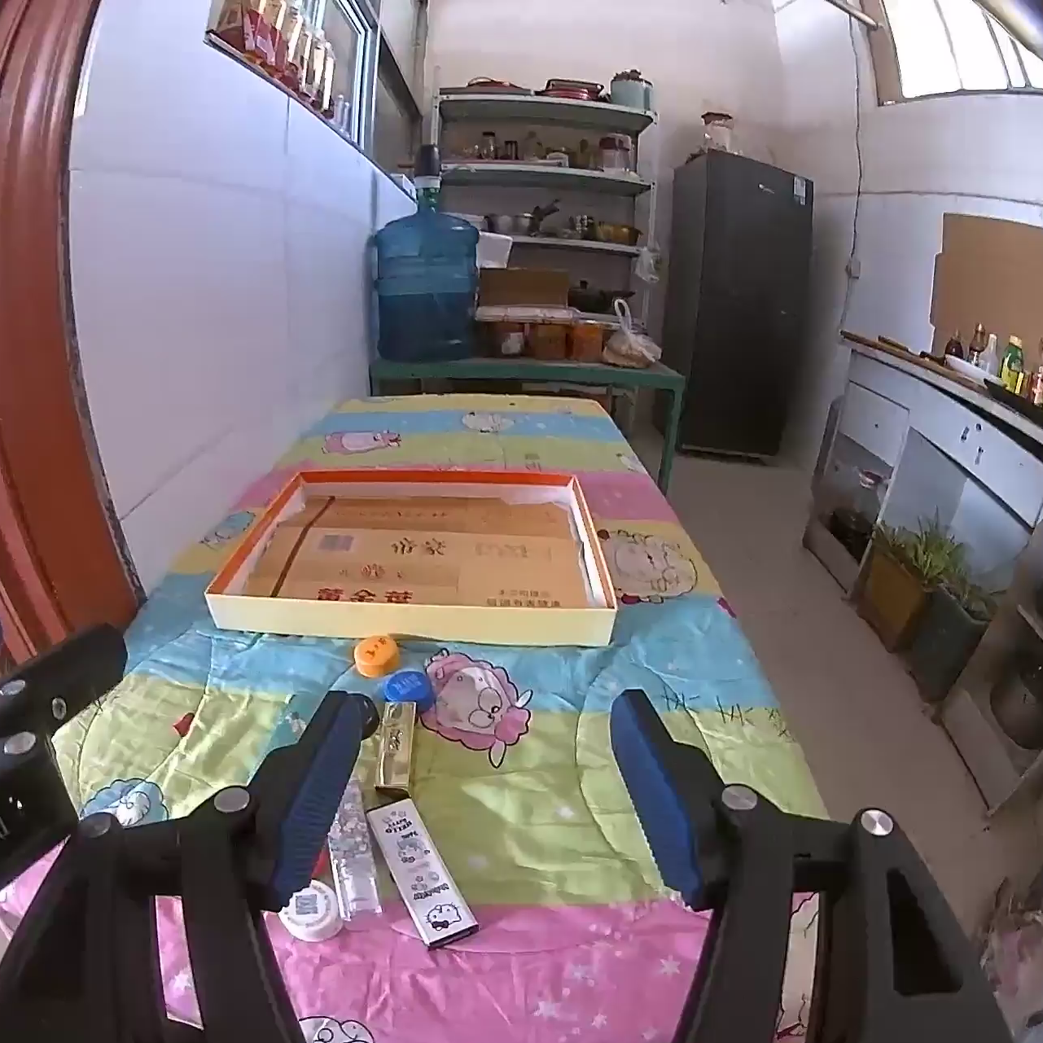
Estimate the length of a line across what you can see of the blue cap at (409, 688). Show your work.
Physical size ≈ 3.4 cm
Opposite edges: (384, 680), (435, 697)
Size in the image = sqrt((435 - 384)^2 + (697 - 680)^2) = 54 px
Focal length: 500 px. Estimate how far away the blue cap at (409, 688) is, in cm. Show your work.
Distance = focal length * physical size / size in the image = 500 * 3.4 / 54 = 31.5 cm
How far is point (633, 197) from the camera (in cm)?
191.4
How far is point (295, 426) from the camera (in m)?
0.725
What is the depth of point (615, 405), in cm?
233.9
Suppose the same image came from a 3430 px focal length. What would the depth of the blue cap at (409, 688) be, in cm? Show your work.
Distance = focal length * physical size / size in the image = 3430 * 3.4 / 54 = 216.0 cm
